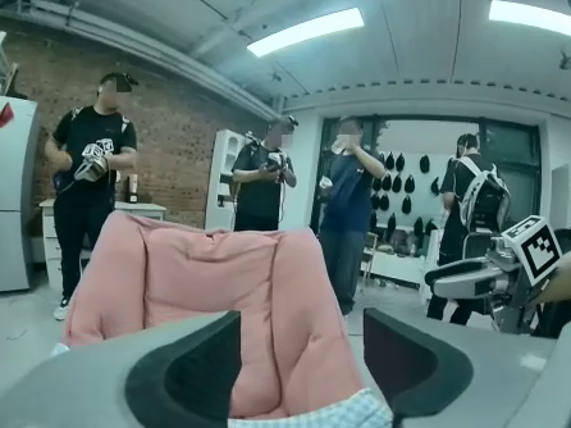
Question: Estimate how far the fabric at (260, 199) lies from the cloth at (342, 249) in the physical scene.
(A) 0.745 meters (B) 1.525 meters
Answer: A

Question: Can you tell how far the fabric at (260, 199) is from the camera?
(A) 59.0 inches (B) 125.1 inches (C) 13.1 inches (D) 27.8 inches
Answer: A

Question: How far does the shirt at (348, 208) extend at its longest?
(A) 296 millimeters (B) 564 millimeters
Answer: B

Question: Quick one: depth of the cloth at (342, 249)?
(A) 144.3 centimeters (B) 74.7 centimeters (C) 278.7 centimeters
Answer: A

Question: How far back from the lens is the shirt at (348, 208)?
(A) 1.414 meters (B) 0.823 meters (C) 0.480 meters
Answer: A

